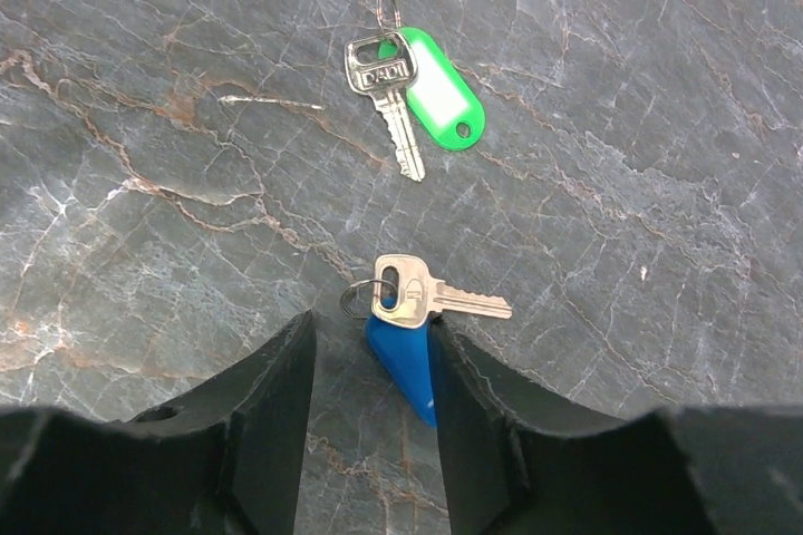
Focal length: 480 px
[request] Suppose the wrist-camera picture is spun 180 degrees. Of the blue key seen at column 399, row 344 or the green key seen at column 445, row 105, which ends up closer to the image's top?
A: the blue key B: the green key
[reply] A
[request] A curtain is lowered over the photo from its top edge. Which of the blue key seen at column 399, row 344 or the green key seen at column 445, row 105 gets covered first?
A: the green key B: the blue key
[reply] A
